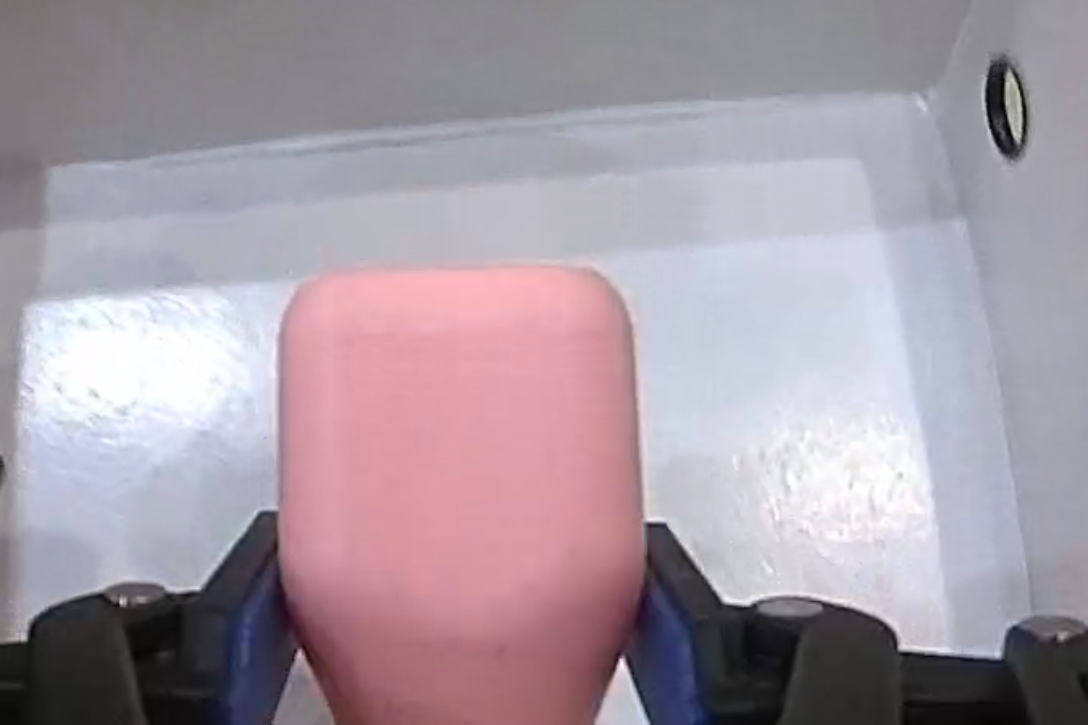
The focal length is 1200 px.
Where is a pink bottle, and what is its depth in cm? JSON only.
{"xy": [464, 525], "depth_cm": 10.7}
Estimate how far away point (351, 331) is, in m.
0.114
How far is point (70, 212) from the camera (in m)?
0.299
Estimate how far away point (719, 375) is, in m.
0.269
